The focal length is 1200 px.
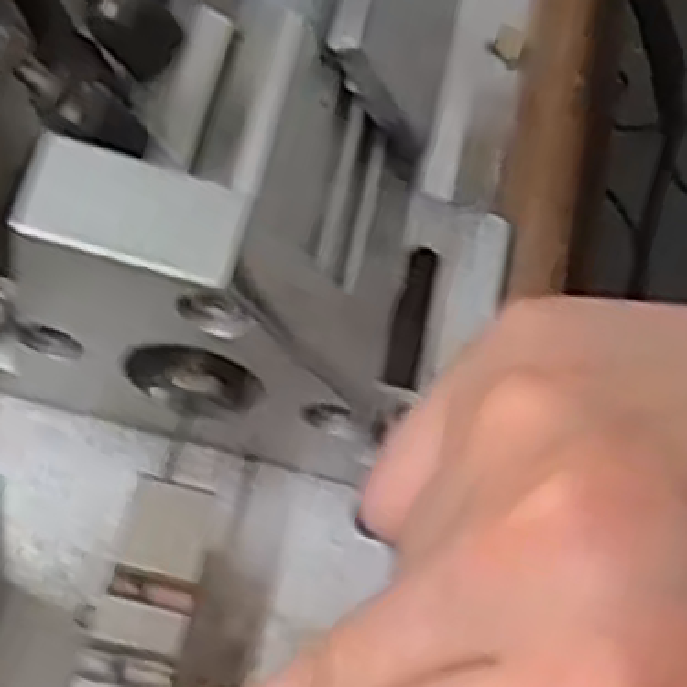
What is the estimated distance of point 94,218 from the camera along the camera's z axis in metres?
0.203

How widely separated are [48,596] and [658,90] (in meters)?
0.277

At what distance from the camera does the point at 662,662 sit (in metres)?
0.135

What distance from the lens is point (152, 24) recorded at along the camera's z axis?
0.233 meters

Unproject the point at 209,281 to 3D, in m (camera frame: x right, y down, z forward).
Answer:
(-0.022, -0.010, 0.203)

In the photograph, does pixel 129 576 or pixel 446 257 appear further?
pixel 446 257

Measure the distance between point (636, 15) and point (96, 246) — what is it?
0.803ft

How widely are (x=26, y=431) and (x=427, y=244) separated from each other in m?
0.108

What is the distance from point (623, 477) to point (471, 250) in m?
0.162

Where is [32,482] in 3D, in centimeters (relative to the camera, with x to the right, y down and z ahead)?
(-6.4, 2.9, 25.0)

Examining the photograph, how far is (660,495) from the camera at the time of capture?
5.65 inches

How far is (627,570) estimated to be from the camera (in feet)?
0.451

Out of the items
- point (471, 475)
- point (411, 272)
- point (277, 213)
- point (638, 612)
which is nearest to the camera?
point (638, 612)

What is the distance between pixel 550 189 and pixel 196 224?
143 mm

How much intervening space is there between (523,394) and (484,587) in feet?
0.086

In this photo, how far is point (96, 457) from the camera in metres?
0.255

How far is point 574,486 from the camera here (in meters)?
0.143

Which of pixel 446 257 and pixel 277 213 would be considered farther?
pixel 446 257

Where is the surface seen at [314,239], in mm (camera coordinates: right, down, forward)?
(-5, -20, 231)

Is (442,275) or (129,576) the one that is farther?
(442,275)

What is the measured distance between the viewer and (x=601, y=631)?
135 millimetres

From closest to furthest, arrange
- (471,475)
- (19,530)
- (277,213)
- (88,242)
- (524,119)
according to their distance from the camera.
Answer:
(471,475) < (88,242) < (277,213) < (19,530) < (524,119)

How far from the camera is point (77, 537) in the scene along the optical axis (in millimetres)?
247
